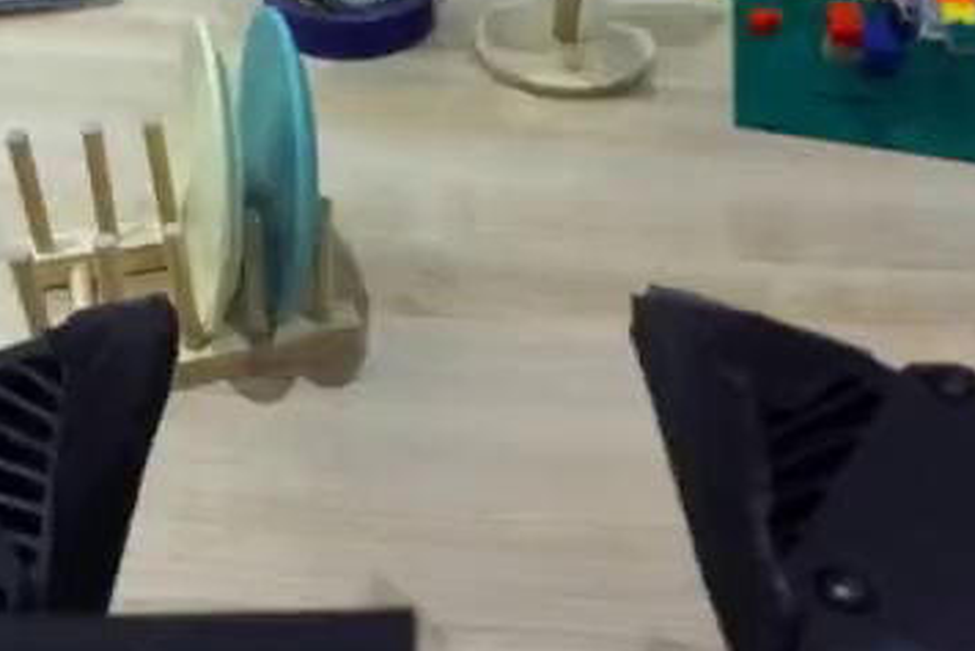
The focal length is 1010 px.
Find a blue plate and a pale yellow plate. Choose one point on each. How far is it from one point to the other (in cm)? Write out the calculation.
Blue plate: at (281, 163), depth: about 32.9 cm
Pale yellow plate: at (212, 113), depth: about 32.0 cm
Offset across the image: about 2.6 cm
Depth offset = 32.9 - 32.0 = 0.9 cm
Total distance = sqrt(offset across the image^2 + depth offset^2) = sqrt(2.6^2 + 0.9^2) = 2.8 cm
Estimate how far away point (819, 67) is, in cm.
55.1
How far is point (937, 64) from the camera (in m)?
0.556
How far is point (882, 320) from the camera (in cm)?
41.4
